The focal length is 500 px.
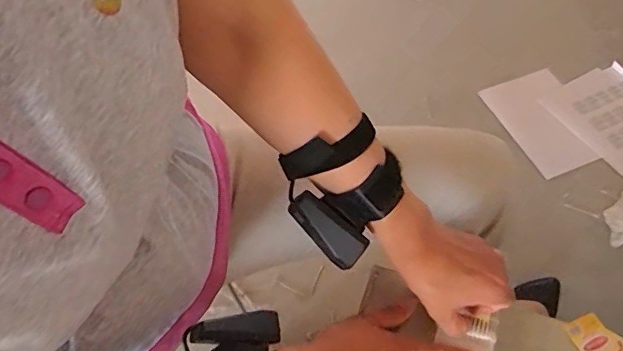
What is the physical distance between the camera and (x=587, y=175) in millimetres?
1106

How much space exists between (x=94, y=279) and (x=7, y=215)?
0.064m

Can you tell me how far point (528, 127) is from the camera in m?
1.185

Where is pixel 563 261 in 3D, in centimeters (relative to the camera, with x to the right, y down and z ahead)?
(52.2, 17.9, 100.9)

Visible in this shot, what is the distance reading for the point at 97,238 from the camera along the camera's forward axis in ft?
0.766

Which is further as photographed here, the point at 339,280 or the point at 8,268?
the point at 339,280

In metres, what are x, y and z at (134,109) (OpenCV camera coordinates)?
(-0.084, -0.032, 0.239)

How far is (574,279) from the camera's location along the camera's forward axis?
3.230ft

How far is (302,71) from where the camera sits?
0.350m

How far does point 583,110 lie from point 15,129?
1323mm

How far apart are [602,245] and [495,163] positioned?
57.6cm

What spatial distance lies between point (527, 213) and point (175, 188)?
89.9cm

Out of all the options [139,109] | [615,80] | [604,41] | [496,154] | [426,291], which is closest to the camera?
[139,109]

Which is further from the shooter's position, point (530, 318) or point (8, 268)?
point (530, 318)

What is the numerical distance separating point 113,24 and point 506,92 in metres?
1.204

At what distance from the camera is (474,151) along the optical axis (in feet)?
2.032

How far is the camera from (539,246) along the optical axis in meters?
1.037

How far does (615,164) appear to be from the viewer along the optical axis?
111.6 centimetres

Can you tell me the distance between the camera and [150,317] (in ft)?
1.236

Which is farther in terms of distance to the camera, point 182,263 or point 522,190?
point 522,190

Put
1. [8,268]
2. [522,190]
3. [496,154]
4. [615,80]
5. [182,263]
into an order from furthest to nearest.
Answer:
[615,80]
[522,190]
[496,154]
[182,263]
[8,268]

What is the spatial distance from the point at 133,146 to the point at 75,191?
37mm

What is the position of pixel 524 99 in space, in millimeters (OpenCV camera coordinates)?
(540, -193, 1232)
